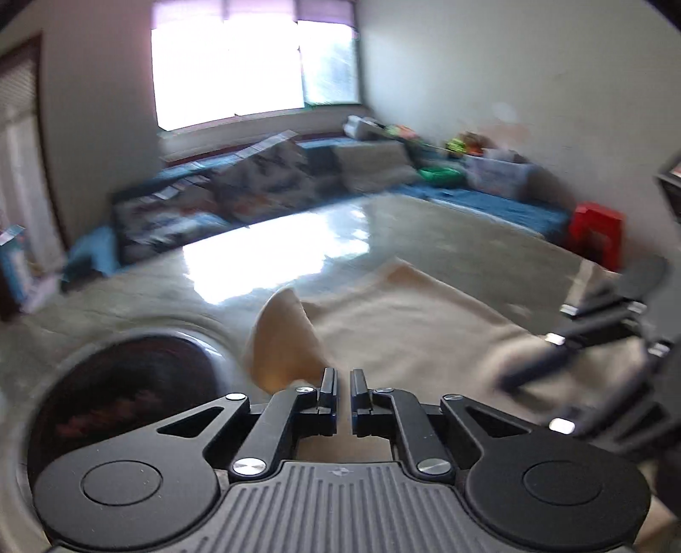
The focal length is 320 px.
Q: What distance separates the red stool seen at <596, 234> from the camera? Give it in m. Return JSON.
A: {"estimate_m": 1.28}
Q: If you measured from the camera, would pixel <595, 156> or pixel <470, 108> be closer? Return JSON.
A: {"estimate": "pixel <595, 156>"}
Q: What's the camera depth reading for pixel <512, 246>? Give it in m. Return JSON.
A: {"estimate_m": 0.41}
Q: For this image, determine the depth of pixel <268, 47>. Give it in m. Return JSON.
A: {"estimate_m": 2.13}
